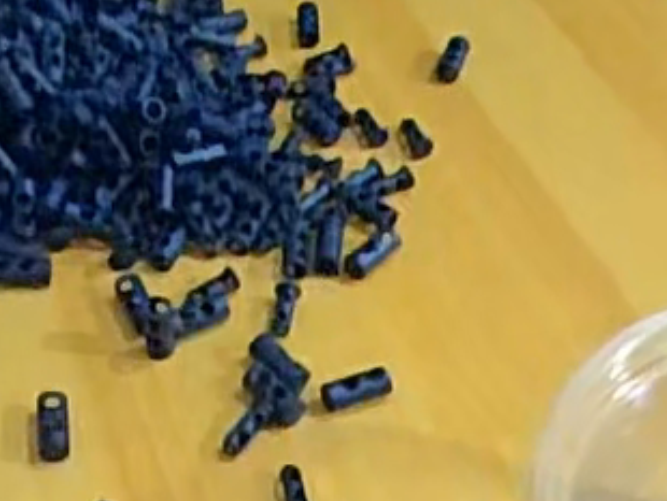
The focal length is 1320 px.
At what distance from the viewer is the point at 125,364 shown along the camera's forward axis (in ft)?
1.167

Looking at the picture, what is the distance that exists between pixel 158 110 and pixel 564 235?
0.420 ft

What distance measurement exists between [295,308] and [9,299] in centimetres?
8.1

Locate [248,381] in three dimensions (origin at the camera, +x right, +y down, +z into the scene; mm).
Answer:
(-23, 35, 352)

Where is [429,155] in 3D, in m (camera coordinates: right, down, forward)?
(0.030, -0.030, 0.422)

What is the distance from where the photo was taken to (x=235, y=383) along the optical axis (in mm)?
353

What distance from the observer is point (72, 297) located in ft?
1.220

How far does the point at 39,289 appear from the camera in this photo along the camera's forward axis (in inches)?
14.71

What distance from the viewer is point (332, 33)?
1.535ft

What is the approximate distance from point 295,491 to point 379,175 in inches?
4.82

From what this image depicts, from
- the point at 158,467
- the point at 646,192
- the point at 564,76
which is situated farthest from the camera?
the point at 564,76

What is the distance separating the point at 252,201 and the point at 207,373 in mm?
62

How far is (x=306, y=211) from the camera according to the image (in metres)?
0.397

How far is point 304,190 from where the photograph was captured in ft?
1.324

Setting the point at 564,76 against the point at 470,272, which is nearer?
the point at 470,272

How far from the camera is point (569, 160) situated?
1.407 ft

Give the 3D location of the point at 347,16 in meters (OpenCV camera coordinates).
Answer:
(0.005, -0.083, 0.475)

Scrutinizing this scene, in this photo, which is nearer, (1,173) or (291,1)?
(1,173)

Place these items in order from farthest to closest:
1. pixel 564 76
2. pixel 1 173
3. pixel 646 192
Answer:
1. pixel 564 76
2. pixel 646 192
3. pixel 1 173

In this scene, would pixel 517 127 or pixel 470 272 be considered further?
pixel 517 127

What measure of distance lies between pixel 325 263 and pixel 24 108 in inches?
3.91

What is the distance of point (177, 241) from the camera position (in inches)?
15.10
